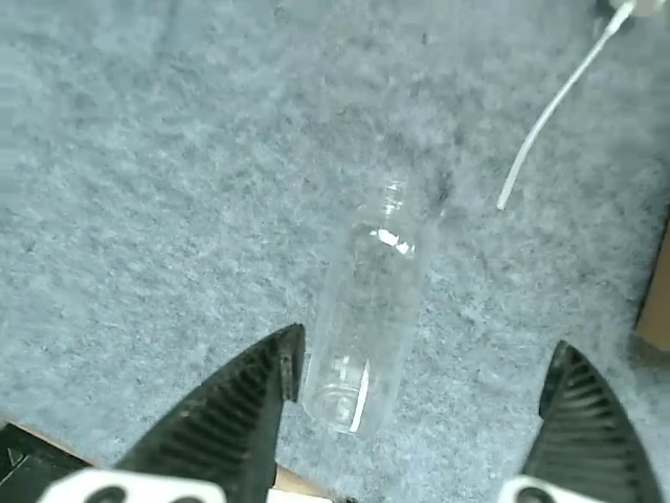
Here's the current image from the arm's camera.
The surface at 69,119 is at a depth of twenty-one centimetres.
The surface at 504,50 sits twenty-one centimetres from the camera.
Seen from the camera, the surface at 335,355 lies at a depth of twenty-four centimetres.
The actual distance between the surface at 228,43 and the surface at 504,50 is close to twelve centimetres.
